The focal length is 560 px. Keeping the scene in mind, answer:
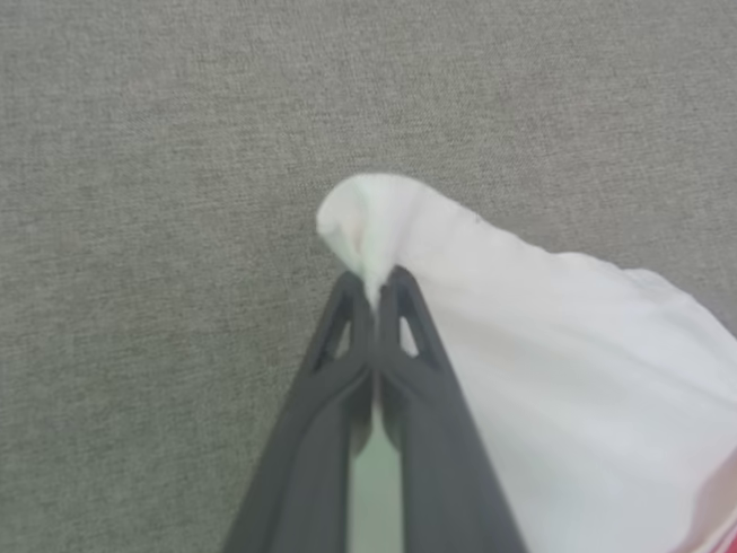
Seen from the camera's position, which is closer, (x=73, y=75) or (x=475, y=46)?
(x=73, y=75)

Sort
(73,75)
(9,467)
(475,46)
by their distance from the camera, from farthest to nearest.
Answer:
(475,46) → (73,75) → (9,467)

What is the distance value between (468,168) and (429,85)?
0.036 meters

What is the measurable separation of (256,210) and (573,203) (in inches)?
4.47

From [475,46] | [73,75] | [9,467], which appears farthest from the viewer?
[475,46]

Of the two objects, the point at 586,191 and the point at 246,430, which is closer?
the point at 246,430

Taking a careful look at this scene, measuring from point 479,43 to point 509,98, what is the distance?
0.027m

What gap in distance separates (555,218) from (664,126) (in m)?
0.071

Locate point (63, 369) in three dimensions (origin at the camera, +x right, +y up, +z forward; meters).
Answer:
(-0.084, -0.025, 0.159)

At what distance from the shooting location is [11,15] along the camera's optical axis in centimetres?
18.4

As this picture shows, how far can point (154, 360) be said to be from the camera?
16.4 centimetres

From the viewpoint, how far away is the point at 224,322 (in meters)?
0.170

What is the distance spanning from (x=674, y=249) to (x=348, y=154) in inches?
5.03

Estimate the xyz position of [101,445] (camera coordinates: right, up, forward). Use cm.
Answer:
(-7.2, -4.5, 15.7)

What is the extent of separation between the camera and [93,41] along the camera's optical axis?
18.6 centimetres

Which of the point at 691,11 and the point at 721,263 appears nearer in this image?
the point at 721,263

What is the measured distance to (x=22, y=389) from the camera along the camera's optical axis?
15.7 centimetres

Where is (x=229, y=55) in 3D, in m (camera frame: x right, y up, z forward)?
(-0.048, 0.077, 0.193)

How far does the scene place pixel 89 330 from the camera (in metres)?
0.163

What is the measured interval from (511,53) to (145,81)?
137 millimetres

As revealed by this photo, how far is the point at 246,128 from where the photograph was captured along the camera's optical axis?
7.35 inches

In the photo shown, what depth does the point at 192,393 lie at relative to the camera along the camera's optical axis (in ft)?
0.538

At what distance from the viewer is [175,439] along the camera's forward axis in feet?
0.527
